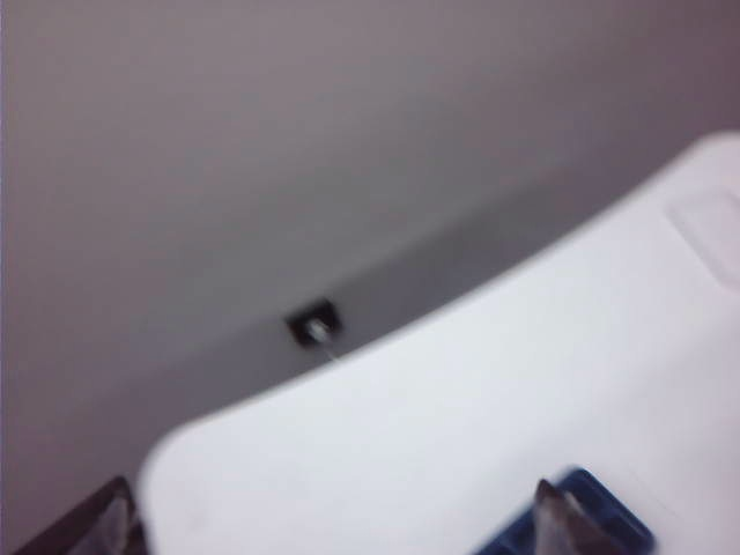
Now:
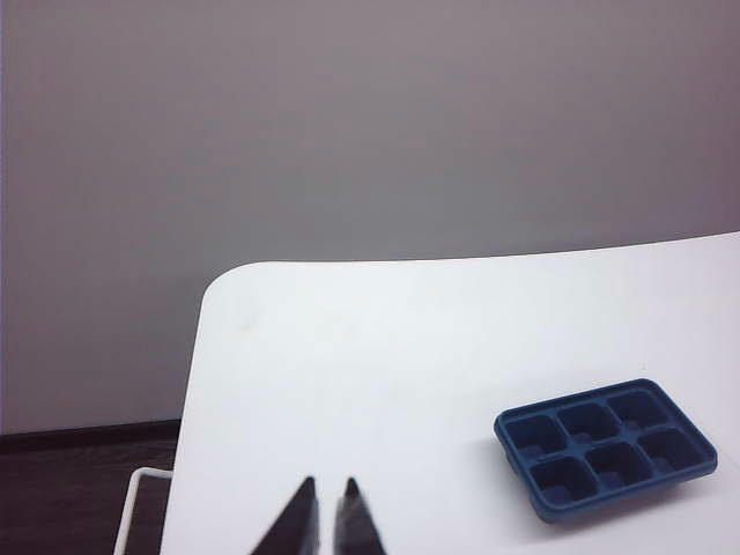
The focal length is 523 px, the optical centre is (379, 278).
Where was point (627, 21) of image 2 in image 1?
[454, 0]
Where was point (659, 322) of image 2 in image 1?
[569, 361]
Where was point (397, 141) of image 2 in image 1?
[273, 193]
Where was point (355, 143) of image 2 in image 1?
[232, 212]
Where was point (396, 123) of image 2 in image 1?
[264, 178]
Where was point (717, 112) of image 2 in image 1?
[568, 47]
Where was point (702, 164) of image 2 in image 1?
[570, 97]
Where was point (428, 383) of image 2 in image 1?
[383, 527]
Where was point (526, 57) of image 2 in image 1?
[368, 70]
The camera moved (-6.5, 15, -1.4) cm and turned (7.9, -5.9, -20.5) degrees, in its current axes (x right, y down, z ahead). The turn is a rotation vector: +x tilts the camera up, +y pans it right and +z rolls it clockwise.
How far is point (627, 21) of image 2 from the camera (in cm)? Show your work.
Same point in image 1: (454, 0)
Lens distortion: small
Corrected for the turn = (454, 0) rotated by (-7.9, 5.9, 20.5) degrees = (581, 130)
Shift in y = 130 - 21 = 109 px
Pixels from centre = 130 - 278 = -148 px
Depth = (focal length * move down - pixels from centre * move ahead) / shift = (523 * 15 - (-148) * (-1.4)) / 109 = (7845 - 207.2) / 109 = 7637.8 / 109 = 70.1 cm
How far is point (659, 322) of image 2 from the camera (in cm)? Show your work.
Same point in image 1: (569, 361)
Lens distortion: small
Corrected for the turn = (569, 361) rotated by (-7.9, 5.9, 20.5) degrees = (582, 518)
Shift in y = 518 - 322 = 196 px
Pixels from centre = 518 - 278 = 240 px
Depth = (focal length * move down - pixels from centre * move ahead) / shift = (523 * 15 - 240 * (-1.4)) / 196 = (7845 - (-336)) / 196 = 8181 / 196 = 41.7 cm
